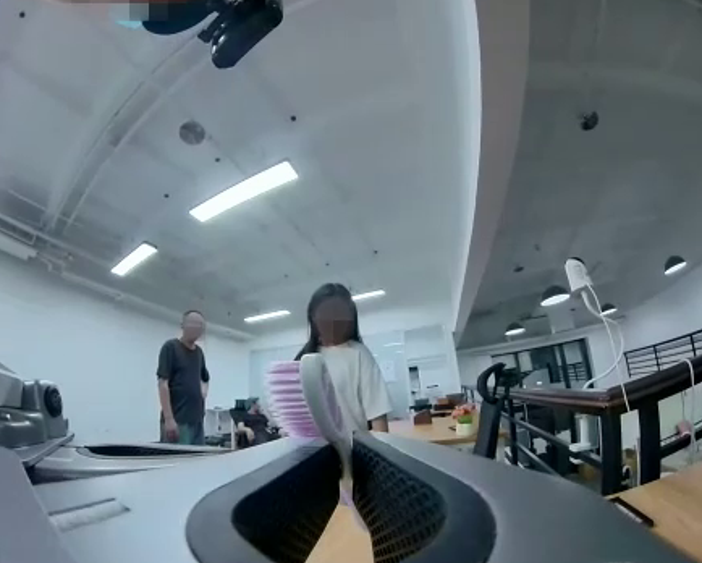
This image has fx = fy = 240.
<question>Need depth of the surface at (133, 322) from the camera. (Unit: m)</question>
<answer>3.79 m</answer>
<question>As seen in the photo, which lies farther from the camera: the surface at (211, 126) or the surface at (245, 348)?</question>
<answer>The surface at (245, 348)</answer>
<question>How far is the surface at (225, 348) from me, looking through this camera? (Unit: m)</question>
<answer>5.18 m</answer>
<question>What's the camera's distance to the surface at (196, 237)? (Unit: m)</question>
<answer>3.56 m</answer>
